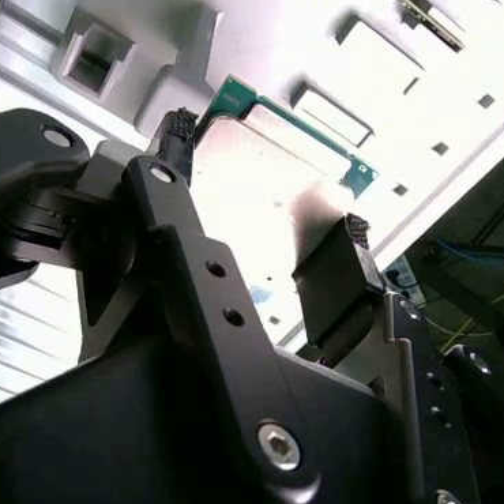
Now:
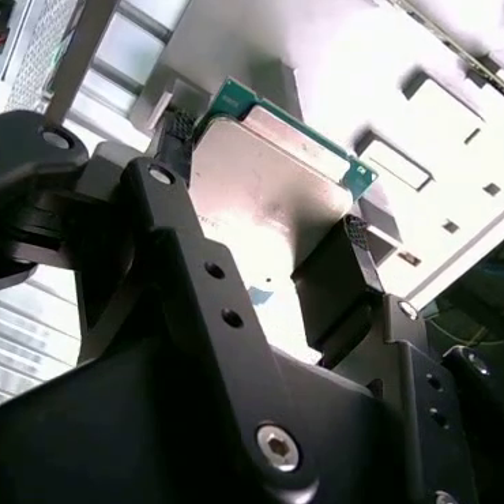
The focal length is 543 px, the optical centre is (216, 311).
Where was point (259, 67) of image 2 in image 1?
[180, 12]
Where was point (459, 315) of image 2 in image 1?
[446, 305]
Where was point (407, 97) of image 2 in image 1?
[339, 42]
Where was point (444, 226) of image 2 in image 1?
[395, 190]
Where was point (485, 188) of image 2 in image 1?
[434, 148]
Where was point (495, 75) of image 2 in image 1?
[427, 15]
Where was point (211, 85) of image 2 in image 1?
[132, 30]
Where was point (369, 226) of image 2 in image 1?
hidden
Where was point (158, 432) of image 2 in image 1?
on the gripper
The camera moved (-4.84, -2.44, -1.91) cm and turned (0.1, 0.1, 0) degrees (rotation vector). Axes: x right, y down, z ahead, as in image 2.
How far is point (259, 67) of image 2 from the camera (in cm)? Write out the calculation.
Same point in image 1: (180, 12)
Lens distortion: small
Without the rotation = (180, 12) rotated by (-0.1, -0.1, 0) degrees = (179, 13)
Disparity in x = 179 - 259 = -80 px
Pixels from centre = 179 - 216 = -37 px
Depth = (focal length * move right - pixels from centre * move ahead) / disparity = (543 * (-4.84) - (-37) * (-1.91)) / (-80) = (-2628.12 - 70.67) / (-80) = -2698.79 / (-80) = 33.7 cm
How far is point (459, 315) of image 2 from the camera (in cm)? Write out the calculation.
Same point in image 1: (446, 305)
Lens distortion: small
Without the rotation = (446, 305) rotated by (-0.1, -0.1, 0) degrees = (445, 306)
Disparity in x = 445 - 459 = -14 px
Pixels from centre = 445 - 216 = 229 px
Depth = (focal length * move right - pixels from centre * move ahead) / disparity = (543 * (-4.84) - 229 * (-1.91)) / (-14) = (-2628.12 - (-437.39)) / (-14) = -2190.73 / (-14) = 156.5 cm
